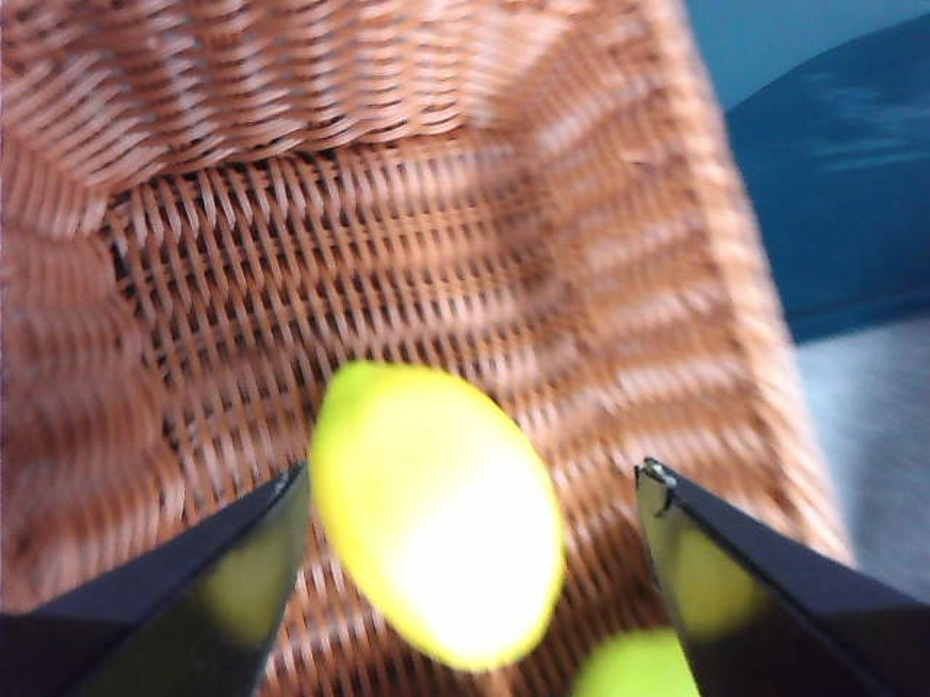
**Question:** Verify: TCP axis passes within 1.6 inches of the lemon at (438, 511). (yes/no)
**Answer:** yes

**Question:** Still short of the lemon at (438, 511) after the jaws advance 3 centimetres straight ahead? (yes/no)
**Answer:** no

